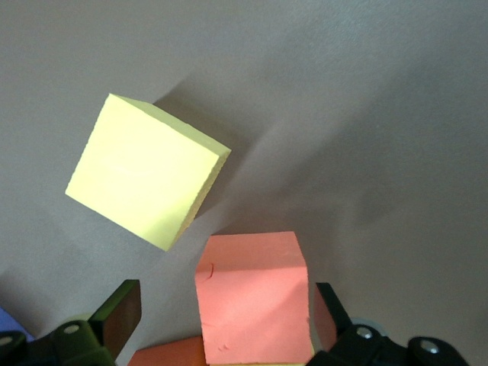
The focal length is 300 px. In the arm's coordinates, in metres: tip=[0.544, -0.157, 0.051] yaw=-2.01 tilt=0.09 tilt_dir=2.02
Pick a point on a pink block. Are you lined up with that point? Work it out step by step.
Pink block: pixel (252, 280)
Spot straight below the gripper: (228, 295)
Offset right in the image ≈ 0.013 m
Offset up in the image ≈ 0.010 m
Image right, in the arm's axes = (cos(yaw), sin(yaw)) = (cos(-2.01), sin(-2.01)) = (-0.425, -0.905)
Image up, in the arm's axes = (-sin(yaw), cos(yaw)) = (0.905, -0.425)
Move = offset right × image right + offset up × image up = 0.013 × (-0.425, -0.905) + 0.010 × (0.905, -0.425) = (0.004, -0.016) m
Target = tip + move = (0.544, -0.157) + (0.004, -0.016) = (0.548, -0.173) m
Length of the move = √(0.004² + (-0.016)²) = 0.016 m
Lined up (within 0.02 m)? 0.016 < 0.02, so yes
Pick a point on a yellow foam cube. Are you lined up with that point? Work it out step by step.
Yellow foam cube: pixel (148, 168)
Spot straight below the gripper: (228, 295)
Offset right in the image ≈ -0.039 m
Offset up in the image ≈ 0.073 m
Image right, in the arm's axes = (cos(yaw), sin(yaw)) = (cos(-2.01), sin(-2.01)) = (-0.425, -0.905)
Image up, in the arm's axes = (-sin(yaw), cos(yaw)) = (0.905, -0.425)
Move = offset right × image right + offset up × image up = -0.039 × (-0.425, -0.905) + 0.073 × (0.905, -0.425) = (0.083, 0.004) m
Target = tip + move = (0.544, -0.157) + (0.083, 0.004) = (0.627, -0.153) m
Length of the move = √(0.083² + 0.004²) = 0.083 m
Lined up (within 0.02 m)? 0.083 ≥ 0.02, so no
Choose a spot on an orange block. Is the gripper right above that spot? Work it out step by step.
Orange block: pixel (185, 352)
Spot straight below the gripper: (228, 295)
Offset right in the image ≈ -0.040 m
Offset up in the image ≈ -0.072 m
Image right, in the arm's axes = (cos(yaw), sin(yaw)) = (cos(-2.01), sin(-2.01)) = (-0.425, -0.905)
Image up, in the arm's axes = (-sin(yaw), cos(yaw)) = (0.905, -0.425)
Move = offset right × image right + offset up × image up = -0.040 × (-0.425, -0.905) + (-0.072) × (0.905, -0.425) = (-0.048, 0.067) m
Target = tip + move = (0.544, -0.157) + (-0.048, 0.067) = (0.496, -0.090) m
Length of the move = √((-0.048)² + 0.067²) = 0.082 m
Lined up (within 0.02 m)? 0.082 ≥ 0.02, so no
